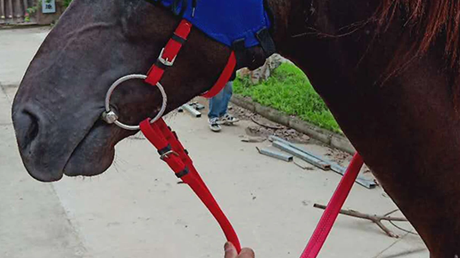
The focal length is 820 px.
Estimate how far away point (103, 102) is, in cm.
118.2
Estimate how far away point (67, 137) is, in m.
1.172
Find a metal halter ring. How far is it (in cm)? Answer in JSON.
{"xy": [113, 116], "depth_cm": 118.4}
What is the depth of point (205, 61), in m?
1.193
